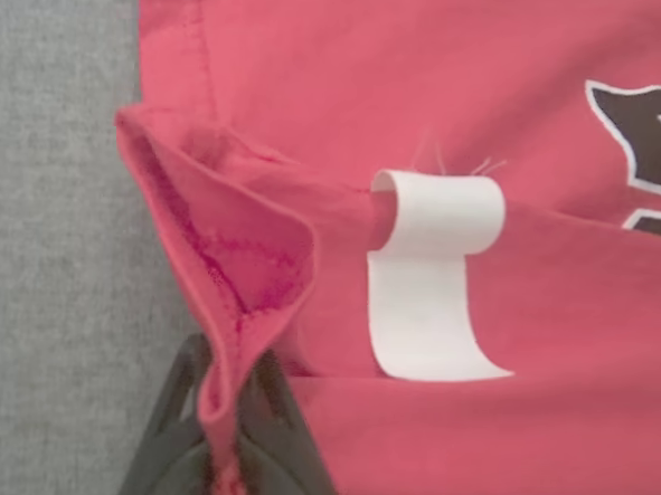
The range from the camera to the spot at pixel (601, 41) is 201 millimetres.
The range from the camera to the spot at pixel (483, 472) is 119 millimetres.
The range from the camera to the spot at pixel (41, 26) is 138 millimetres.
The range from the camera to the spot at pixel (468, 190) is 128 millimetres.
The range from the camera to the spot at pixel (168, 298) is 122 millimetres.
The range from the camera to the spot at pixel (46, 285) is 113 millimetres.
